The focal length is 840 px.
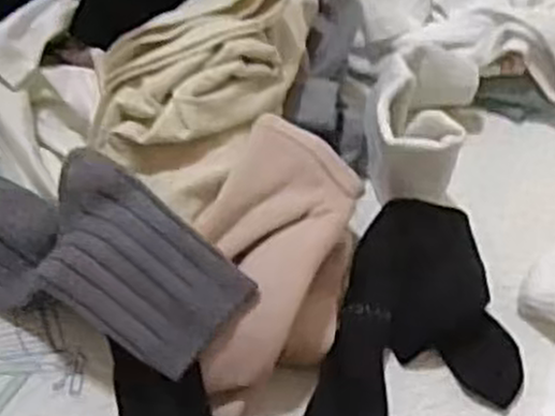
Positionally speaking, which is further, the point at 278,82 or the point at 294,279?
the point at 278,82

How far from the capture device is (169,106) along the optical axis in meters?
0.531

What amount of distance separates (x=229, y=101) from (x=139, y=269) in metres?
0.129

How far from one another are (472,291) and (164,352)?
0.211 metres

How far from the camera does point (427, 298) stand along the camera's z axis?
55.2cm

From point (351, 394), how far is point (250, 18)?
0.835ft

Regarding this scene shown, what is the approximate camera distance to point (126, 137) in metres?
0.526

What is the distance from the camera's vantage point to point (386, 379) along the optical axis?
0.529 metres

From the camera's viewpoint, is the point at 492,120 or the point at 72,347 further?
the point at 492,120

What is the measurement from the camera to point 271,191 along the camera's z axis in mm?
522

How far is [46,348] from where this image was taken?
1.725 feet

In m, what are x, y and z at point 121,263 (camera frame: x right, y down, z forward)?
(-0.091, 0.032, 0.489)

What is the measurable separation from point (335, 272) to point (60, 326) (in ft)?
0.588

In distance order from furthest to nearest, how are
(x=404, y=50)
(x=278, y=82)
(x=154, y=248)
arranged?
(x=404, y=50) > (x=278, y=82) > (x=154, y=248)

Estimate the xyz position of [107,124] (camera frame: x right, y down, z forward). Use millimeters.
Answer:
(-107, -52, 529)

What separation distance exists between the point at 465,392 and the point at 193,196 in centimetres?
21.0

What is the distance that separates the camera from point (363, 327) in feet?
1.720

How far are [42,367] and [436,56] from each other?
36.3 centimetres

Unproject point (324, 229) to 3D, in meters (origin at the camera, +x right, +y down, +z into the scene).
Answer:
(0.028, 0.013, 0.512)

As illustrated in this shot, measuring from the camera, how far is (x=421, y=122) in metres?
0.579

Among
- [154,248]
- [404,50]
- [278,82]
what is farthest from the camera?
[404,50]

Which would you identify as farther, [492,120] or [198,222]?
[492,120]

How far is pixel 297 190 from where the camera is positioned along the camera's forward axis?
0.529m
